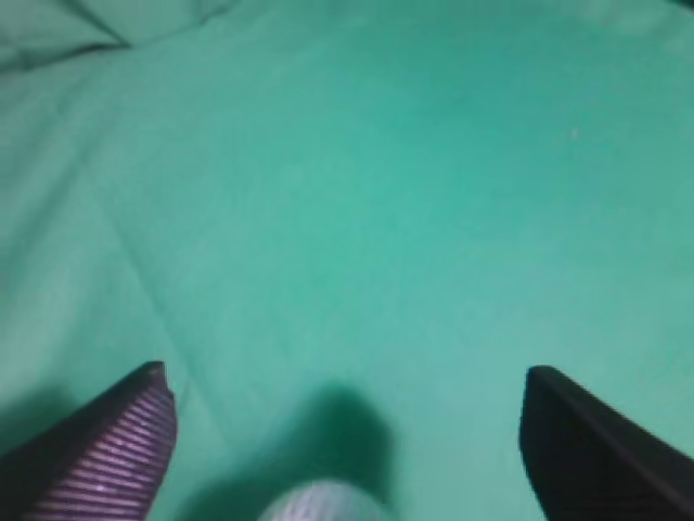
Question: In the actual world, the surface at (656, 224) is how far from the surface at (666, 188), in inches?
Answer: Roughly 1in.

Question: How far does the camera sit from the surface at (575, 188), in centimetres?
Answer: Close to 28cm.

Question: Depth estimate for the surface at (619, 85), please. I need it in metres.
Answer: It's about 0.33m away.

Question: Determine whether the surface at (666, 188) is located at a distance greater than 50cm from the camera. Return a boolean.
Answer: false

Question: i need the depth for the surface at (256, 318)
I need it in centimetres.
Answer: It's 24cm away.

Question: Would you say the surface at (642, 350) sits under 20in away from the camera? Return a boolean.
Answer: true

